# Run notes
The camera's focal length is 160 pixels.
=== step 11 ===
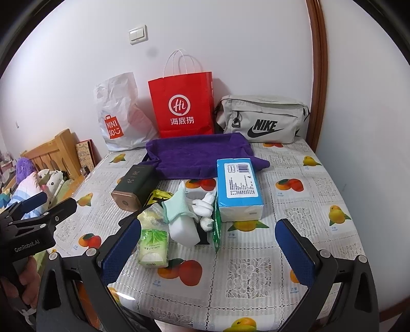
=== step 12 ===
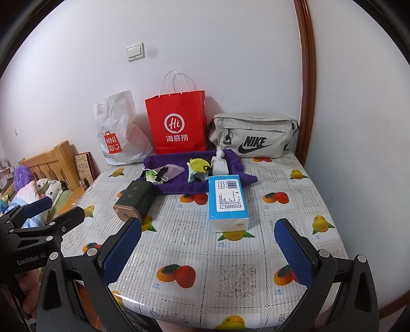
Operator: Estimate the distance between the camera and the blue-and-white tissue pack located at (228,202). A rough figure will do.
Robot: It's roughly 15 inches from the lens.
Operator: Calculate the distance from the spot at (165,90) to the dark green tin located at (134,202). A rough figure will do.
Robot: Just about 21 inches.
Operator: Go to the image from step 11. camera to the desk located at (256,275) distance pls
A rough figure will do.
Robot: 9 inches.
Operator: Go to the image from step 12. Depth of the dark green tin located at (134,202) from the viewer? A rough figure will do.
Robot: Roughly 15 inches.
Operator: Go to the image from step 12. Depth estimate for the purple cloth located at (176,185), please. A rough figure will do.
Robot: The camera is 19 inches from the purple cloth located at (176,185).
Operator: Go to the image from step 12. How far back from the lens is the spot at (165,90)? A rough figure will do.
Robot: Roughly 25 inches from the viewpoint.
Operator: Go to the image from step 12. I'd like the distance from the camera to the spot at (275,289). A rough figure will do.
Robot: 9 inches from the camera.
